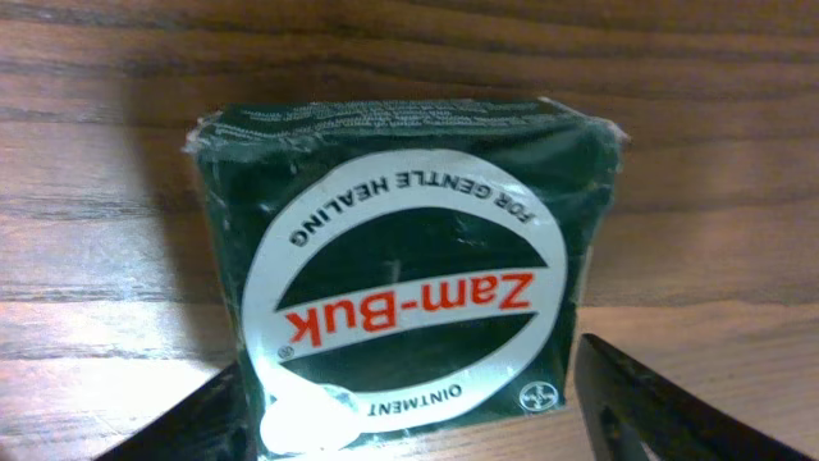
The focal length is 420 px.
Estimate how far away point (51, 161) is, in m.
0.073
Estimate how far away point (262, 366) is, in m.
0.070
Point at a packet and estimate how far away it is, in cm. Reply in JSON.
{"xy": [405, 211], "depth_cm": 6.6}
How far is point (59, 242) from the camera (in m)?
0.078
